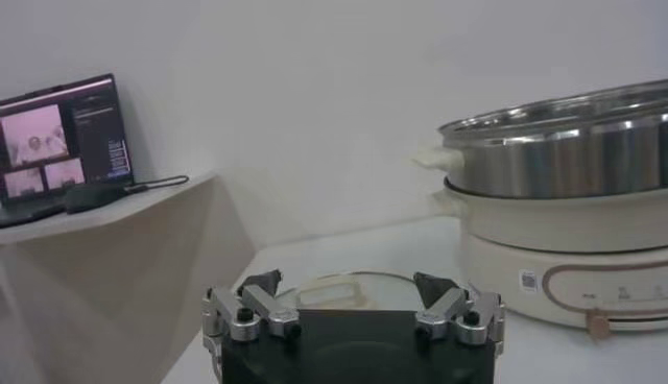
is the camera less than 400 mm away from the point at x=218, y=68
[A] No
[B] Yes
Answer: A
The point at x=218, y=68 from the point at x=233, y=86, distance?
[A] 51 mm
[B] 24 mm
[C] 105 mm
[D] 217 mm
Answer: A
Is the point at x=233, y=86 or is the point at x=520, y=320 the farther one from the camera?
[A] the point at x=233, y=86
[B] the point at x=520, y=320
Answer: A
